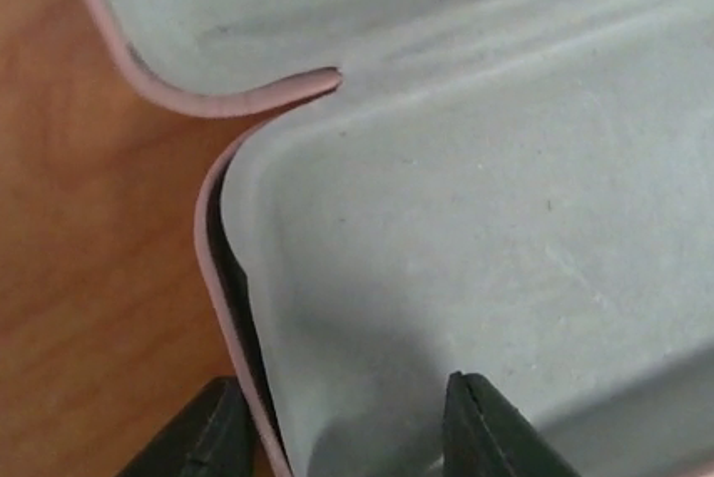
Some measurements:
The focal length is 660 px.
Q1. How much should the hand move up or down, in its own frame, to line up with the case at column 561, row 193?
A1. 2.5 cm up

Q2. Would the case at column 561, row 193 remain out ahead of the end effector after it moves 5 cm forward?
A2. No

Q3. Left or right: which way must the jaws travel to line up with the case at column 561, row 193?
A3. right

